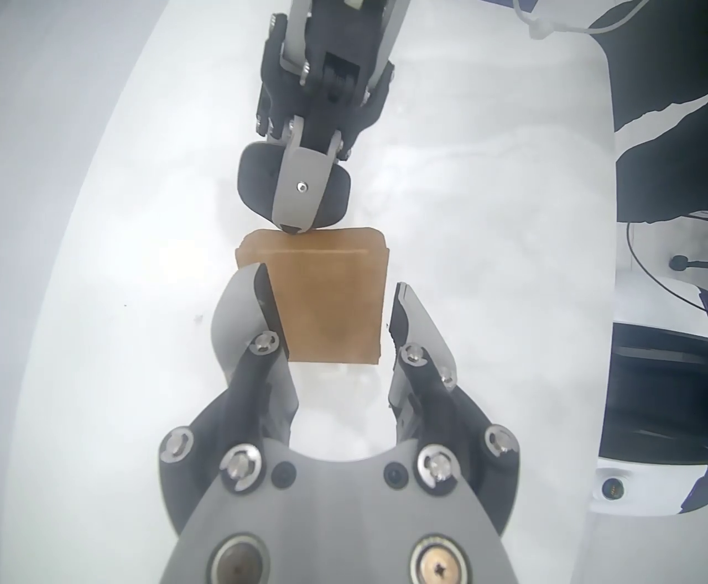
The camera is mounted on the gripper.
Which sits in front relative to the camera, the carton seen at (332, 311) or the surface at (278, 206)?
It looks like the surface at (278, 206) is nearer.
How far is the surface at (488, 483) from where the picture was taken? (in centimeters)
Roughly 6.2 centimetres.
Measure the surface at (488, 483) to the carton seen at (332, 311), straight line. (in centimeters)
About 10.9 centimetres.
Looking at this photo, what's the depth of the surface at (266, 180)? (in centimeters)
The depth is 13.4 centimetres.
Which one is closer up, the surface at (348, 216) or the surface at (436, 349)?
That would be the surface at (436, 349).
